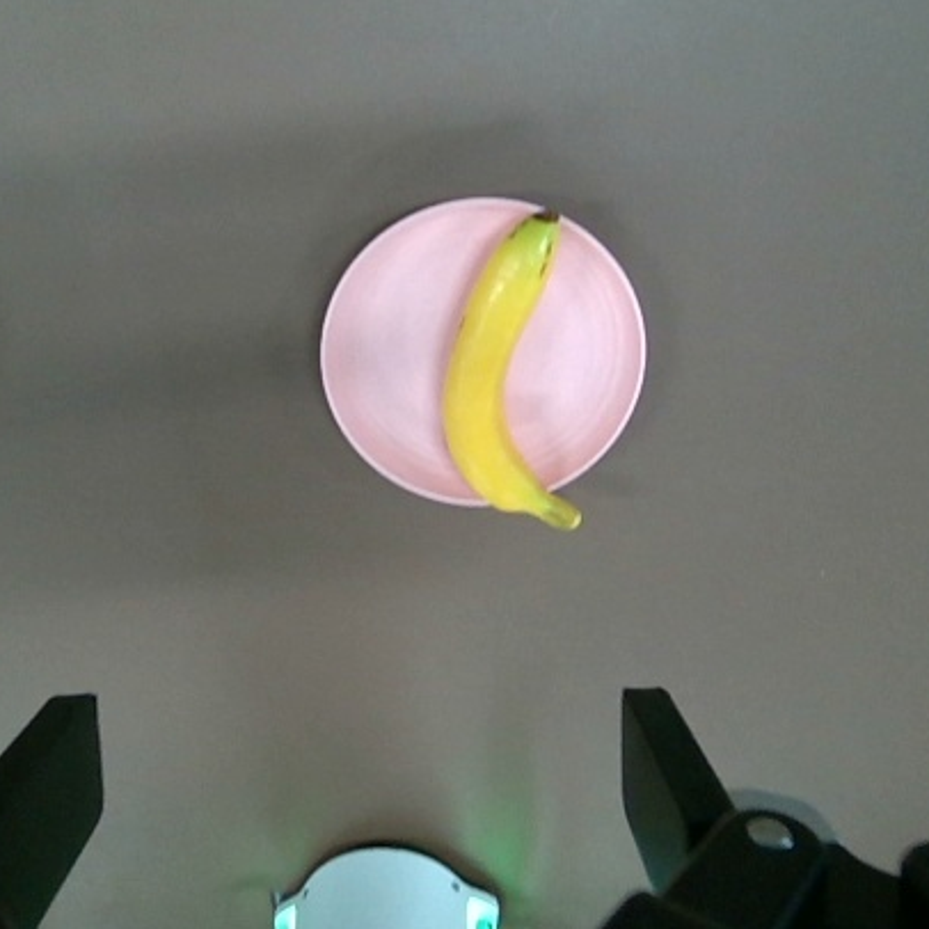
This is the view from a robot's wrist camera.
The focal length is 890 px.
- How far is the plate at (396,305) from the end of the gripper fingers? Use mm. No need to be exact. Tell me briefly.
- 402 mm away.
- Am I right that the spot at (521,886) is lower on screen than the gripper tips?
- Yes.
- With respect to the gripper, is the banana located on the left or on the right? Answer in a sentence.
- It's right for the banana.
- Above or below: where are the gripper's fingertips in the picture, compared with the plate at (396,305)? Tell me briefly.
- The gripper's fingertips appear below the plate at (396,305) in the picture.
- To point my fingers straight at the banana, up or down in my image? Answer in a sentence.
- I'd say up.
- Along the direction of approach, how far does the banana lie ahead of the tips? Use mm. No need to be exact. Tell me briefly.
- 361 mm forward.
